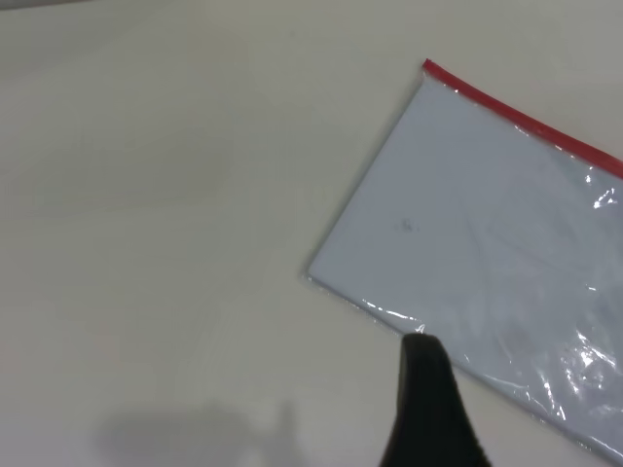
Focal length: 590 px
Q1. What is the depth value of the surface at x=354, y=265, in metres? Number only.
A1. 0.482

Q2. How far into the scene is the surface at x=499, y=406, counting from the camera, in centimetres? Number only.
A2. 46.3

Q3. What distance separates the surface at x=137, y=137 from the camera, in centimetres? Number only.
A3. 49.0

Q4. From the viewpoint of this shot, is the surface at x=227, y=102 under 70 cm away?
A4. Yes

